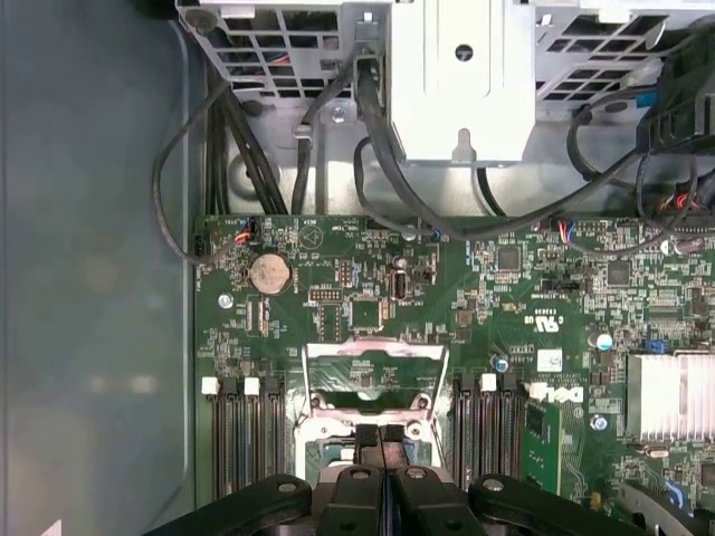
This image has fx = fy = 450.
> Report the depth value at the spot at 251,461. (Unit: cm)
22.7 centimetres
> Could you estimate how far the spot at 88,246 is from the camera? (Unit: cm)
14.3 centimetres
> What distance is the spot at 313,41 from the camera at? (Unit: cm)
17.4 centimetres
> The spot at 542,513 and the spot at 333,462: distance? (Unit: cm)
14.2 centimetres
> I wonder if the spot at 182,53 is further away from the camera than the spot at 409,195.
Yes
